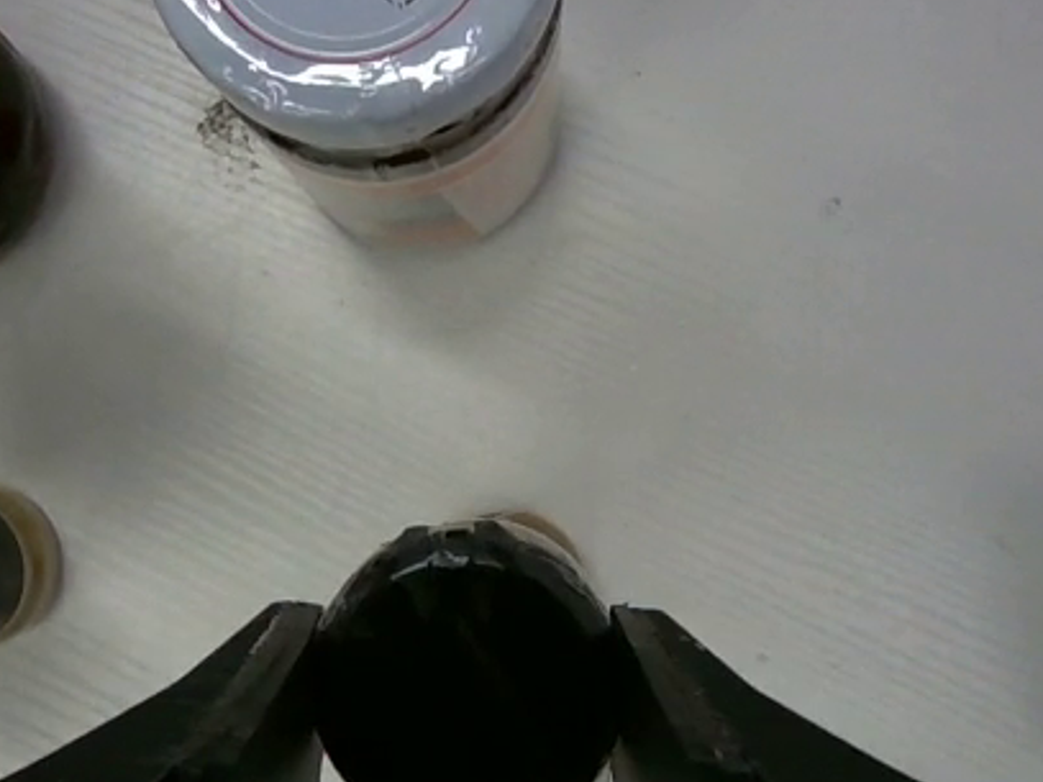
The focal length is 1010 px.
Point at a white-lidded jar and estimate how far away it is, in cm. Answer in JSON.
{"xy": [375, 16], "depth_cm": 14.1}
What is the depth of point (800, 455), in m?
0.229
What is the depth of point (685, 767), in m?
0.092
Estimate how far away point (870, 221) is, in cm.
22.7
